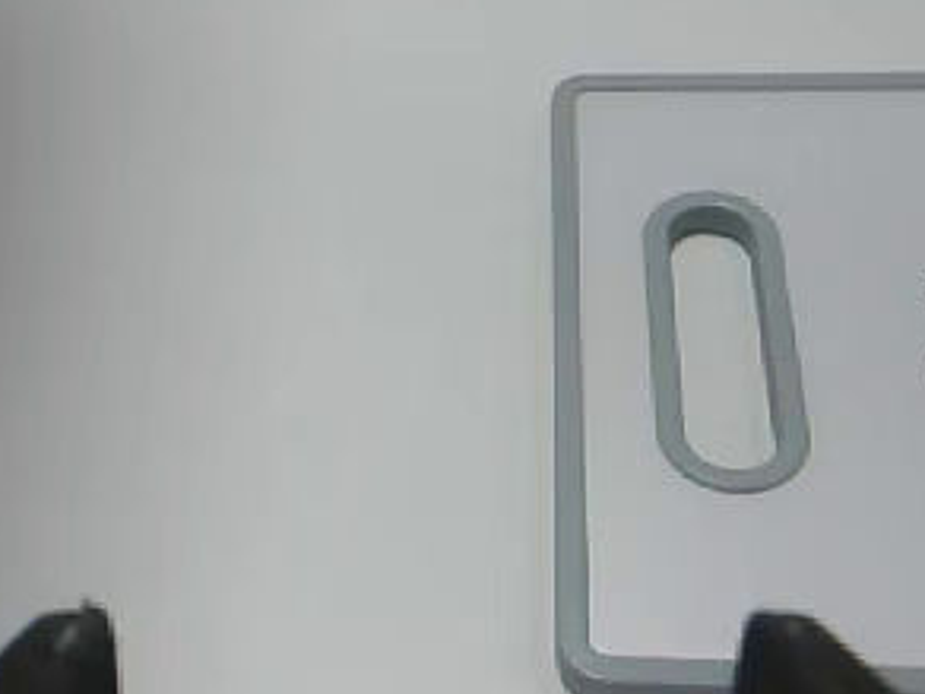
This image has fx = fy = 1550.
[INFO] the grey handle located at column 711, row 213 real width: 4.1 cm.
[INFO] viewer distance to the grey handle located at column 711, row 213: 48.0 cm.
